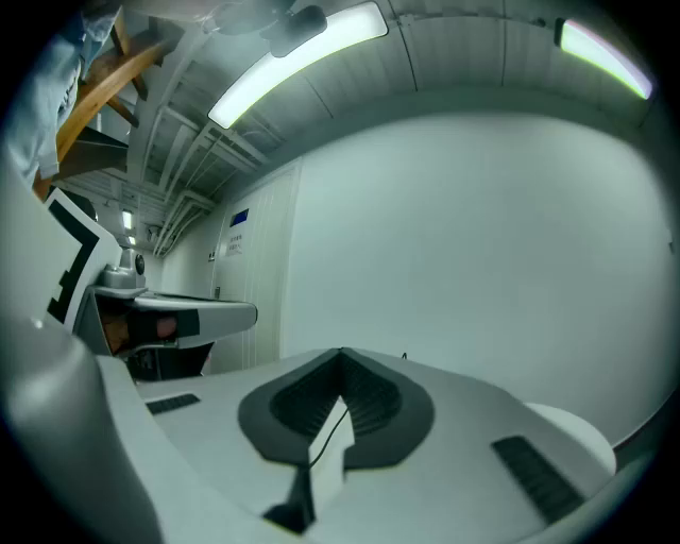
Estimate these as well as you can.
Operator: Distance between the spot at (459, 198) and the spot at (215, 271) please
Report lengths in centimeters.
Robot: about 164.5 cm
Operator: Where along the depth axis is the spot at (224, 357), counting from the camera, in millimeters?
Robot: about 889 mm
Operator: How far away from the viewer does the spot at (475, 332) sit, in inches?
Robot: about 17.2 in
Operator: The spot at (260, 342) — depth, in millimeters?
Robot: about 786 mm
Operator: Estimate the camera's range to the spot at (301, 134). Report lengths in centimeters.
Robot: about 110.7 cm
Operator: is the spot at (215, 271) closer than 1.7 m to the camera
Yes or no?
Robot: yes
